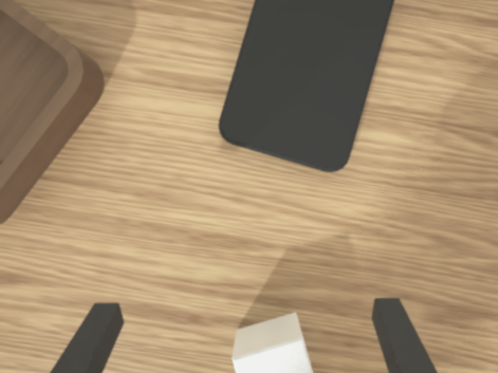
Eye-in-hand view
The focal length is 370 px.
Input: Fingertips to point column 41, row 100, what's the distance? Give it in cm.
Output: 14.7 cm.
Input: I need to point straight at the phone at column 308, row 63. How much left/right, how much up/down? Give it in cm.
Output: Right by 2.8 cm / up by 7.3 cm.
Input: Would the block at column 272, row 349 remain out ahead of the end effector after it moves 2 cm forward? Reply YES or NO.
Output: NO.
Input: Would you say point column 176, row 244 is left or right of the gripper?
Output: Left.
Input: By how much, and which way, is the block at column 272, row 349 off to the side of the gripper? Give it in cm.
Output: Right by 0.9 cm.
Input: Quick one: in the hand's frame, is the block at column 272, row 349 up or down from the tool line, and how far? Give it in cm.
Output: Down by 3.2 cm.
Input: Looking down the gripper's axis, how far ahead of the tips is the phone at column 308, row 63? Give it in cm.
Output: 9.1 cm.
